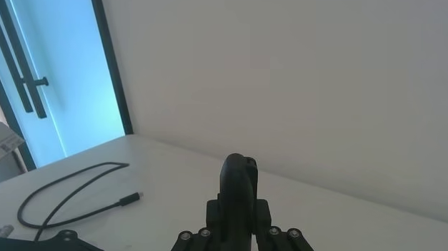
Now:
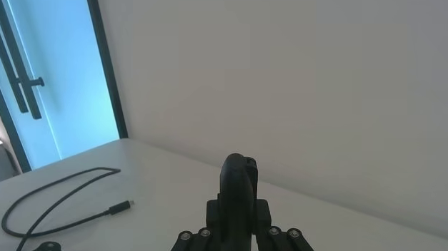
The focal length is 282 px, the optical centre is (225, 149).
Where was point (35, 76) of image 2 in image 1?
[39, 76]
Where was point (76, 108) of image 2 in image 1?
[80, 106]
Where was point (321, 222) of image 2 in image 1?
[324, 209]
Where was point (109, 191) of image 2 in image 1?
[118, 184]
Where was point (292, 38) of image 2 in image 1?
[293, 32]
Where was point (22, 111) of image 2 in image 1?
[27, 111]
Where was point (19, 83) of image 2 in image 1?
[24, 83]
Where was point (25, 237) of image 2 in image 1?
[41, 228]
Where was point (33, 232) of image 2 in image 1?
[48, 223]
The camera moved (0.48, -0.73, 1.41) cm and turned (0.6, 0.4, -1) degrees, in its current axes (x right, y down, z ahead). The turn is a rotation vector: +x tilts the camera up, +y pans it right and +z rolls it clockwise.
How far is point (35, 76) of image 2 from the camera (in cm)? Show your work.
Same point in image 1: (39, 76)
Lens distortion: small
Corrected for the turn = (39, 76) rotated by (-0.6, -0.4, 1) degrees = (38, 76)
Shift in x = 38 - 35 = 3 px, too small to triangulate
Depth by eye ≈ 109.8 cm
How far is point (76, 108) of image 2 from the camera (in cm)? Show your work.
Same point in image 1: (80, 106)
Lens distortion: small
Corrected for the turn = (80, 106) rotated by (-0.6, -0.4, 1) degrees = (78, 106)
Shift in x = 78 - 76 = 2 px, too small to triangulate
Depth by eye ≈ 95.8 cm
